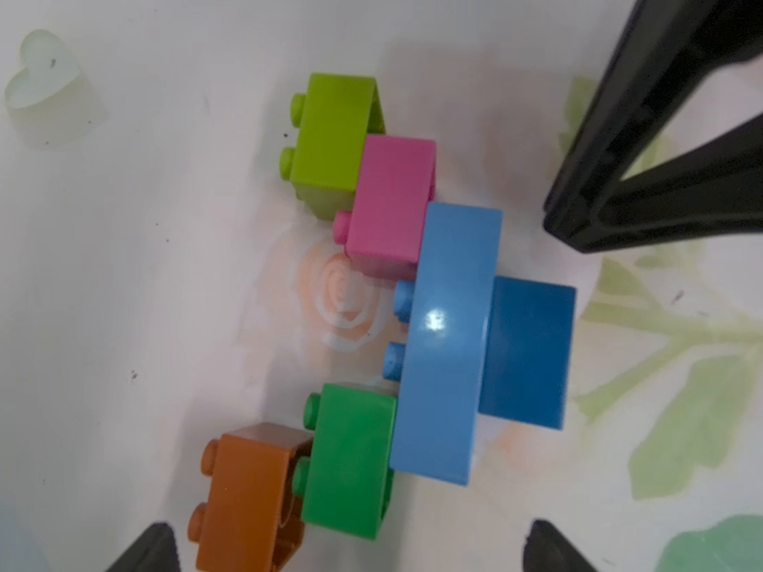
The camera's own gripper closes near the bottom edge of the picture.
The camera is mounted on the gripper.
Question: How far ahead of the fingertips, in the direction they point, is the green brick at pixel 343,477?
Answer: about 2.5 centimetres

